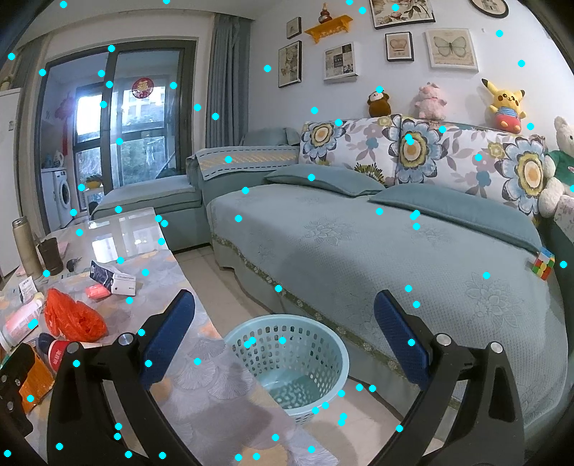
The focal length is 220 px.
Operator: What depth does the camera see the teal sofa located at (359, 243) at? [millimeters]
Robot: I'd estimate 511 millimeters.
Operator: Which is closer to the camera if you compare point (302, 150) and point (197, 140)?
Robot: Should be point (302, 150).
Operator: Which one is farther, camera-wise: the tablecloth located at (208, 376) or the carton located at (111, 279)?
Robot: The carton, it's more distant.
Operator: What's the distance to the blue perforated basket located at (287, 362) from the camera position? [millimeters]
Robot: Roughly 534 millimeters.
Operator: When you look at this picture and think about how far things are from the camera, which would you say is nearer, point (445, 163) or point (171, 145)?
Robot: Point (445, 163) is closer to the camera.
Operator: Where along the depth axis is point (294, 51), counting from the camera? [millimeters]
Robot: The depth is 1486 millimeters.
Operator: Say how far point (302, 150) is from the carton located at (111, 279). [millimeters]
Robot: ~1251 millimeters
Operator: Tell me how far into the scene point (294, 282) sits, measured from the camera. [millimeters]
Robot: Somewhere near 643 millimeters.
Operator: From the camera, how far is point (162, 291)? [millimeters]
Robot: Estimated at 355 millimeters.
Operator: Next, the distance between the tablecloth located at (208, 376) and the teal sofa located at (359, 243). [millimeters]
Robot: Close to 428 millimeters.
